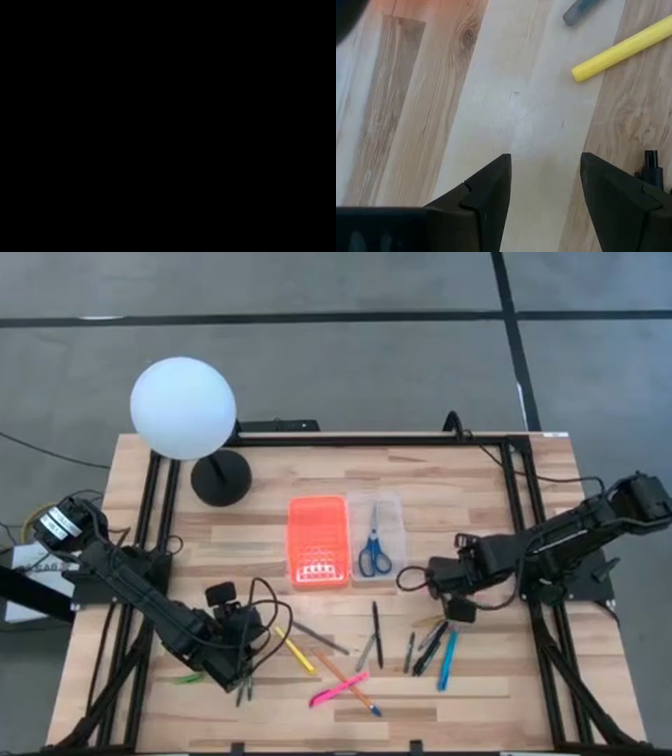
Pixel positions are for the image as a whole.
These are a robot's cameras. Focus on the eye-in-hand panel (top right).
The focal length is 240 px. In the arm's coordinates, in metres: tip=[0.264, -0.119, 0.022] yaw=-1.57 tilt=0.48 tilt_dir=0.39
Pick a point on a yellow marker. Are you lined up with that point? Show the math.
Yellow marker: pixel (647, 35)
Going straight down, the gripper lands at: (554, 160)
Gap right in the image ~ 0.054 m
Gap up in the image ~ 0.071 m
Image right, in the arm's axes = (cos(yaw), sin(yaw)) = (cos(-1.57), sin(-1.57)) = (0.001, -1.000)
Image up, in the arm's axes = (-sin(yaw), cos(yaw)) = (1.000, 0.001)
Move = gap right * image right + gap up * image up = 0.054 * (0.001, -1.000) + 0.071 * (1.000, 0.001) = (0.071, -0.054) m
Goal = tip + move = (0.264, -0.119) + (0.071, -0.054) = (0.335, -0.173) m
Length of the move = sqrt(0.071**2 + (-0.054)**2) = 0.089 m
Lined up (within 0.02 m)? 0.089 >= 0.02, so no
